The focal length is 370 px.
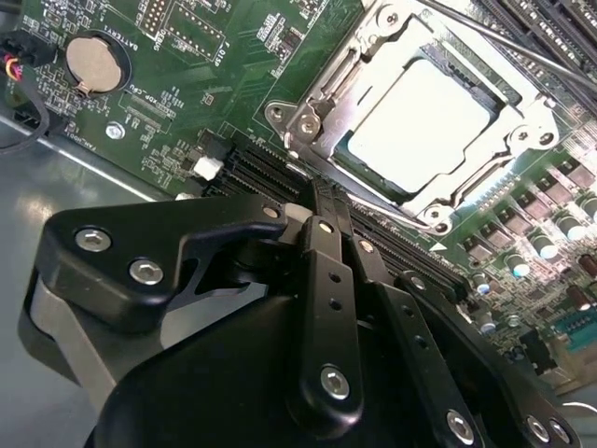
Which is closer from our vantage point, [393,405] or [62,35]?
[393,405]

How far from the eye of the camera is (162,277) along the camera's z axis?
71 millimetres

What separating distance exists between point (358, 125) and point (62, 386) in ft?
0.815

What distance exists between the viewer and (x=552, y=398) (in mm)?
201

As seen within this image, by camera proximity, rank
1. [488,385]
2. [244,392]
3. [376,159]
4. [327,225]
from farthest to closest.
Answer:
[376,159] > [327,225] > [488,385] > [244,392]

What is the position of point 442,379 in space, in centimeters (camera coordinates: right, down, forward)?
(3.0, 3.2, 7.5)

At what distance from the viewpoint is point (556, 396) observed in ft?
0.657

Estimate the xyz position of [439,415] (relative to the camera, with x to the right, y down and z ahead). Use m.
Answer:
(0.025, 0.034, 0.065)

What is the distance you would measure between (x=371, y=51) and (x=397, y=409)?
112 millimetres

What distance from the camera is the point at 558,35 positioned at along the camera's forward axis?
126 millimetres

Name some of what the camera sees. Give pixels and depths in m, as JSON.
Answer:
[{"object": "cpu cover", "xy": [340, 93], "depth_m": 0.137}, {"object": "thin metal lever rod", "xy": [522, 51], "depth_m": 0.129}, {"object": "coin battery", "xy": [93, 63], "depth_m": 0.135}]

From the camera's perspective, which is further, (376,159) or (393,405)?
(376,159)

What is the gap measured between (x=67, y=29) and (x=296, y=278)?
0.412 ft

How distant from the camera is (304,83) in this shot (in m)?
0.141

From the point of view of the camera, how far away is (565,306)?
20.2 centimetres

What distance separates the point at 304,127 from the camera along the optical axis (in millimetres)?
145

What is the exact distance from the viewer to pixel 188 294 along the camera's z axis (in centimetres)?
9.5
